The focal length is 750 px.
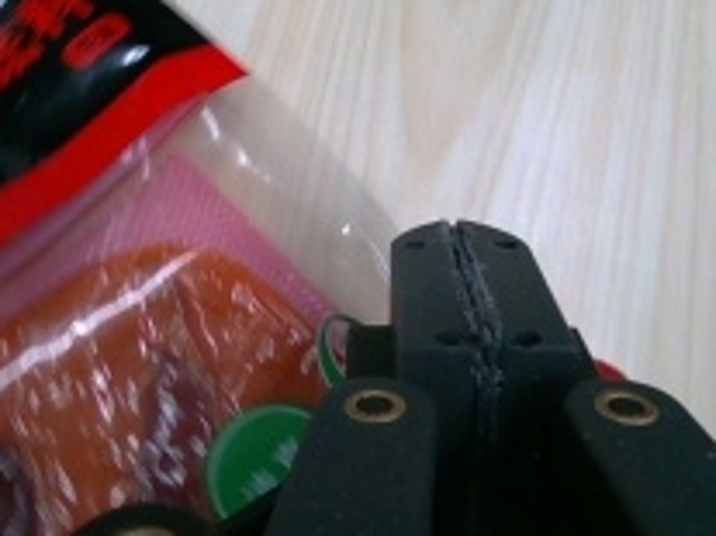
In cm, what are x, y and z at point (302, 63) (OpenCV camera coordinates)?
(-1.0, -3.8, 13.9)

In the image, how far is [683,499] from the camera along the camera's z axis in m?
0.057

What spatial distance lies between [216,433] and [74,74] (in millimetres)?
59

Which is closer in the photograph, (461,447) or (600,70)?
(461,447)

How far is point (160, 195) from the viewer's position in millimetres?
123

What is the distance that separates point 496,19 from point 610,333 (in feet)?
0.221

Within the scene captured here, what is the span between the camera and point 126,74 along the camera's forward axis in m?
0.116

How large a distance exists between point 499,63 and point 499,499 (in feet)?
0.318

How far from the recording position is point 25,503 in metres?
0.107

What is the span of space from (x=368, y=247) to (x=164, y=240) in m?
0.034

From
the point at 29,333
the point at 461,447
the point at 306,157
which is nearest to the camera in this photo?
the point at 461,447

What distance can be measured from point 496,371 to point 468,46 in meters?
0.092

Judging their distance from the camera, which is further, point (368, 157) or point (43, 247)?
point (368, 157)

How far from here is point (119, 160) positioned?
11.4 cm

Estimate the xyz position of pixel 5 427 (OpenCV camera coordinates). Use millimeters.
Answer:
(-50, 22, 109)

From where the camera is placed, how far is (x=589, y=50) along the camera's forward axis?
0.154 m

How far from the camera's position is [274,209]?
129 millimetres

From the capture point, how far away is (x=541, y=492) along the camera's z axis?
0.252 feet

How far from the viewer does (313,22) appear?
0.465ft

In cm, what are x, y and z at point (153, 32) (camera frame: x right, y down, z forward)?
(-3.2, -3.7, 11.9)

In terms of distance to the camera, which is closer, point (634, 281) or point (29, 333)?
point (29, 333)

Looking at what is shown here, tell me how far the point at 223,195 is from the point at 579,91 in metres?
0.075

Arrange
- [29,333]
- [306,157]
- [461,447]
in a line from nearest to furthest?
[461,447] < [29,333] < [306,157]
